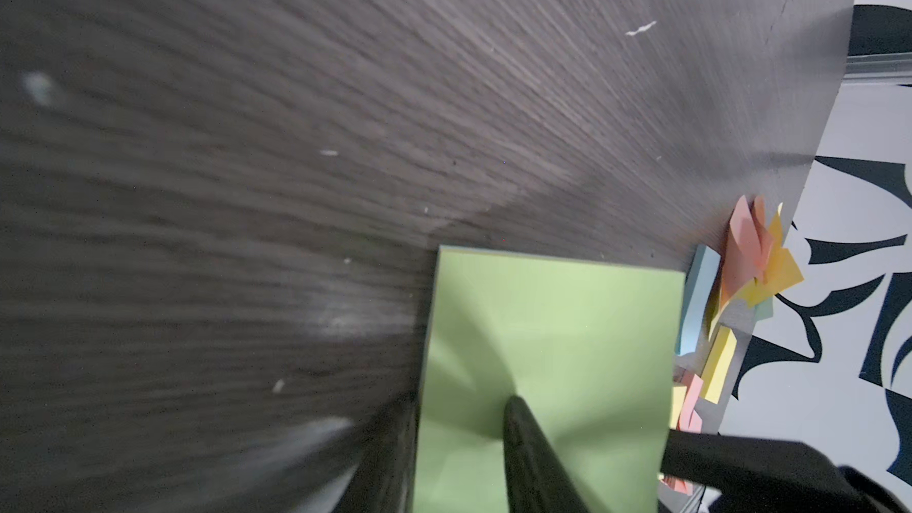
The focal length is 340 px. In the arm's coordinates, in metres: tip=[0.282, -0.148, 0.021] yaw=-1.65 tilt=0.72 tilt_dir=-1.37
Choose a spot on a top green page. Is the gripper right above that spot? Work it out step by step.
Top green page: at (551, 345)
Where the gripper would land: (452, 419)
Gap right in the image ≈ 0.024 m
Gap up in the image ≈ 0.019 m
Image right, in the arm's axes = (cos(yaw), sin(yaw)) = (cos(-1.65), sin(-1.65)) = (-0.079, -0.997)
Image up, in the arm's axes = (-sin(yaw), cos(yaw)) = (0.997, -0.079)
Move = gap right × image right + gap up × image up = 0.024 × (-0.079, -0.997) + 0.019 × (0.997, -0.079) = (0.017, -0.025) m
New position = tip + move = (0.282, -0.148) + (0.017, -0.025) = (0.299, -0.173) m
Distance to move = √(0.017² + (-0.025)²) = 0.030 m
Lined up (within 0.02 m)? 0.030 ≥ 0.02, so no
